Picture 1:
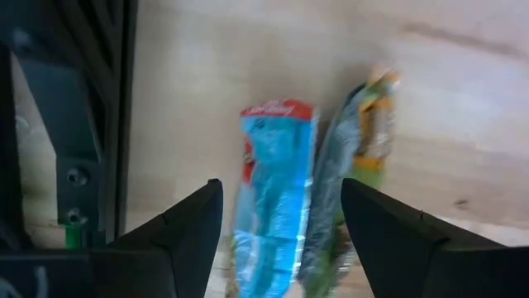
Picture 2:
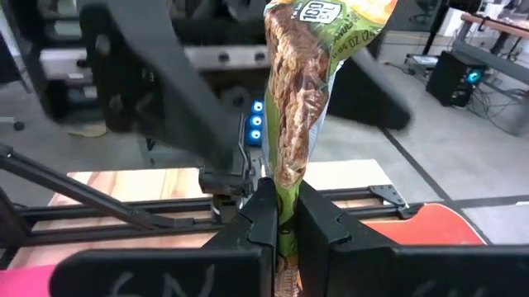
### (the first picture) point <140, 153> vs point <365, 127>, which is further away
point <140, 153>

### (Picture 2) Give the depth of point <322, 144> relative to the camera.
88.1 inches

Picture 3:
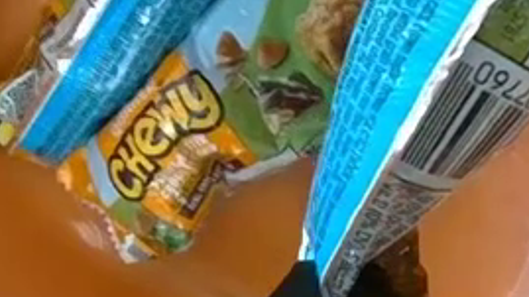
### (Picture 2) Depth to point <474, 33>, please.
118.3 inches

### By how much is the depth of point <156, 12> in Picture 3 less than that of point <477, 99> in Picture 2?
110.4 inches

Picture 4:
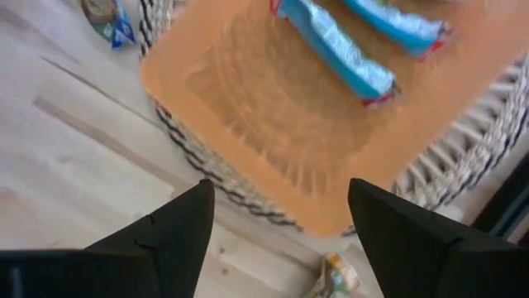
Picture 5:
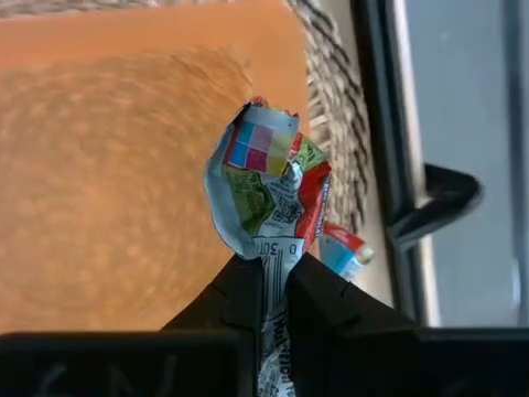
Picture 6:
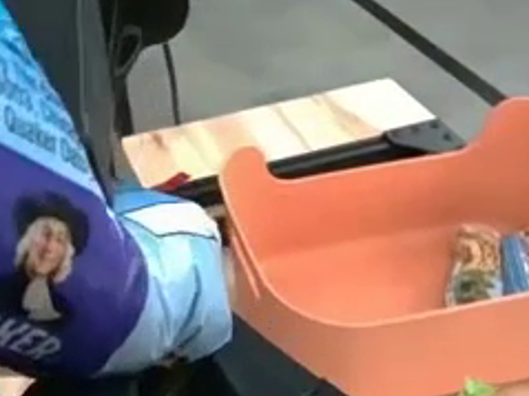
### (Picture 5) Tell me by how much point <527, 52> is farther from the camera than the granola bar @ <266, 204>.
51.2 inches

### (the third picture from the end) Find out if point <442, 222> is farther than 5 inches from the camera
no

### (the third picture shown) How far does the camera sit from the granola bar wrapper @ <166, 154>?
5.5 inches

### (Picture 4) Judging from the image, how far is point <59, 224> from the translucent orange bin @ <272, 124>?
9.5 inches

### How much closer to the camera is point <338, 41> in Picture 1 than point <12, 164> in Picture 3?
1.7 inches

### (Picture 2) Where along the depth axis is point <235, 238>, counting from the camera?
2.4 inches

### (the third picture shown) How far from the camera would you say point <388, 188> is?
3.3 inches

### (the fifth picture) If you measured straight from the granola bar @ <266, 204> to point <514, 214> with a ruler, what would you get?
71.1 inches

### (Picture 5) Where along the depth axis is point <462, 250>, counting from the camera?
59.6 inches

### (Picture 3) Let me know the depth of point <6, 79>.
6.2 inches

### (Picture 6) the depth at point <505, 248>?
24.0 inches

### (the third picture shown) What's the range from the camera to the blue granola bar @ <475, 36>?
2.9 inches

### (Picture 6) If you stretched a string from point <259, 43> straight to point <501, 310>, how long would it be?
91.2 inches

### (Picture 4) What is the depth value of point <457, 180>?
10.3 inches

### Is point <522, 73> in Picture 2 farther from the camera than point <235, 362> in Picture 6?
yes

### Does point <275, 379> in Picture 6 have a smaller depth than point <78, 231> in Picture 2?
yes

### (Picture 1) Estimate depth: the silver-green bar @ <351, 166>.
4.8 inches

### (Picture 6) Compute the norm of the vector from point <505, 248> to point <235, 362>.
22.0 inches

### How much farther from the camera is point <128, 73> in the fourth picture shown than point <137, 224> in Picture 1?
4.0 inches

